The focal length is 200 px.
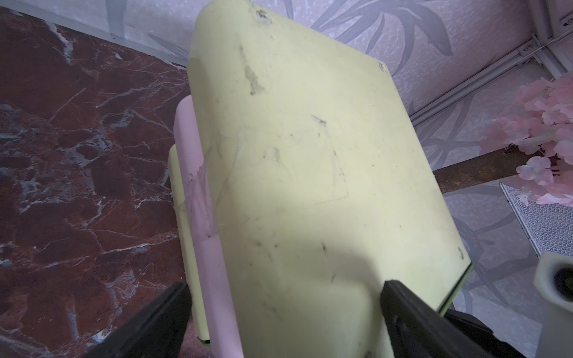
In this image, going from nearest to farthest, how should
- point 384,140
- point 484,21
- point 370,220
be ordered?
point 370,220, point 384,140, point 484,21

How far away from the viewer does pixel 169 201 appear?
26.5 cm

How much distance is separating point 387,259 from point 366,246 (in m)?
0.018

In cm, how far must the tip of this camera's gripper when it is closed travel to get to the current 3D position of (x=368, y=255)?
4.5

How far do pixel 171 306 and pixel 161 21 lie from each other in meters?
0.405

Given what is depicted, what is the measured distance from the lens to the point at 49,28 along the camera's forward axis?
26.3 cm

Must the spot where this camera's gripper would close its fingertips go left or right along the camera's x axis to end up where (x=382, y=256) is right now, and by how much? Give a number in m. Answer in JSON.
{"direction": "right", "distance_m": 0.052}

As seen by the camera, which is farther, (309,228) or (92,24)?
(92,24)

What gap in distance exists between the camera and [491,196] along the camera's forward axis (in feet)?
1.797

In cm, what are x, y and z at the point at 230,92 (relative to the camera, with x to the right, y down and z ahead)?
(-2.6, -3.9, 9.6)

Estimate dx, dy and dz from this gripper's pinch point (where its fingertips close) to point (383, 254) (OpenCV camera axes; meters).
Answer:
(0.053, -0.012, 0.014)

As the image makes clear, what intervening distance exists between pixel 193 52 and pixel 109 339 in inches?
4.70

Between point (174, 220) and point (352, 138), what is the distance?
0.242m

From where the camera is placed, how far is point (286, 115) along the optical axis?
0.344 ft

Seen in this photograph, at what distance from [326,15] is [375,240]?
40.0 centimetres

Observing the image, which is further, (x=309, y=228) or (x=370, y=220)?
(x=370, y=220)

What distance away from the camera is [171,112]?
31.2cm

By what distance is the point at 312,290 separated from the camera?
0.260ft

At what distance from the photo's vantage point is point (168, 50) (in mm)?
362

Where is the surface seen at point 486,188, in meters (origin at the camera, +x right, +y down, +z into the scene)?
(0.561, 0.028, 0.557)

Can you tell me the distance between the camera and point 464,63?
530 mm

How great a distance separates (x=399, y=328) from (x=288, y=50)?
0.475 feet

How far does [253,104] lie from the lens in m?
0.097

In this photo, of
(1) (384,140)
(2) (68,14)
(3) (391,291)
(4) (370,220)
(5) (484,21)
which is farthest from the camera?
(5) (484,21)

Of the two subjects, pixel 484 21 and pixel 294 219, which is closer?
pixel 294 219

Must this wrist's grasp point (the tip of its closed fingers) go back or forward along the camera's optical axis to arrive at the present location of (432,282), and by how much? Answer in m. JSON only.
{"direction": "forward", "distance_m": 0.033}

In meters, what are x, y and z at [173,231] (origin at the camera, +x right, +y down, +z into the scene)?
(-0.143, 0.063, 0.256)
